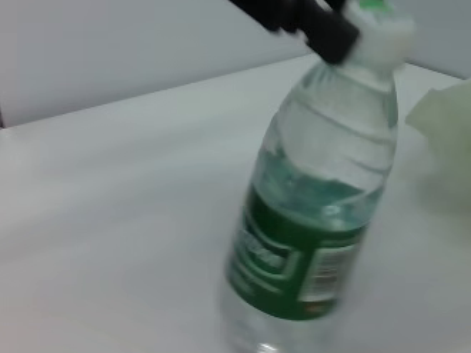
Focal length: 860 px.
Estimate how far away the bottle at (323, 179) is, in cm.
40.0
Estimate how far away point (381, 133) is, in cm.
38.6
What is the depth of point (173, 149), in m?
0.751
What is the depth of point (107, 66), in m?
0.921
